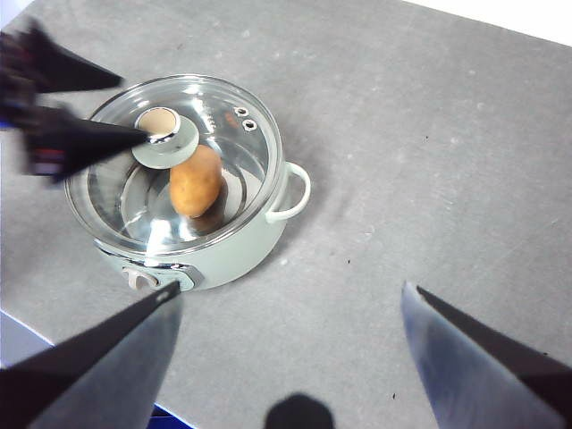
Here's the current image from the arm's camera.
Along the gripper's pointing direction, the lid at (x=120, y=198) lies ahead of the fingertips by 37.7 cm.
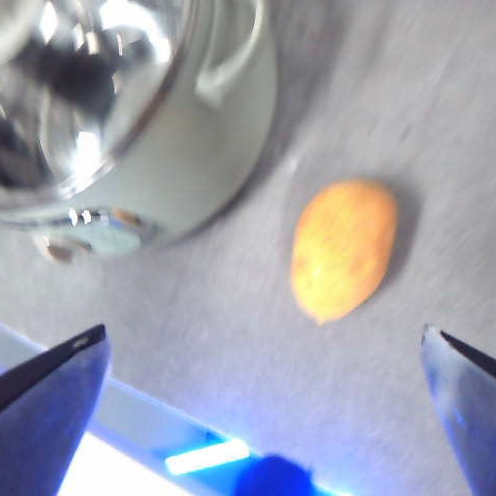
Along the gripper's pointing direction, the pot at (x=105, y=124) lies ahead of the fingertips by 30.4 cm.
